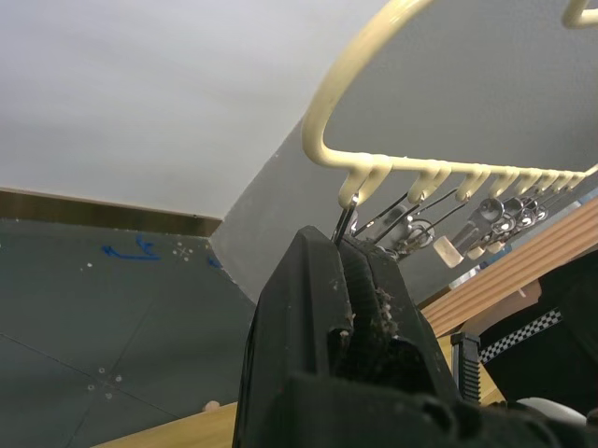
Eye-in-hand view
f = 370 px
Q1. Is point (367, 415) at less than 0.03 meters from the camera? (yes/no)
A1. no

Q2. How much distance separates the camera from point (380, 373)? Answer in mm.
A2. about 64 millimeters

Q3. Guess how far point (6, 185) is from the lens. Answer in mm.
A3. about 755 millimeters

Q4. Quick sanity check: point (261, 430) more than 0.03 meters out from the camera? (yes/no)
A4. yes

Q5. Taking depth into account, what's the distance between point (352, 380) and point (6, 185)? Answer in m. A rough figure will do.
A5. about 0.94 meters

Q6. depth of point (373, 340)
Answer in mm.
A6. about 65 millimeters

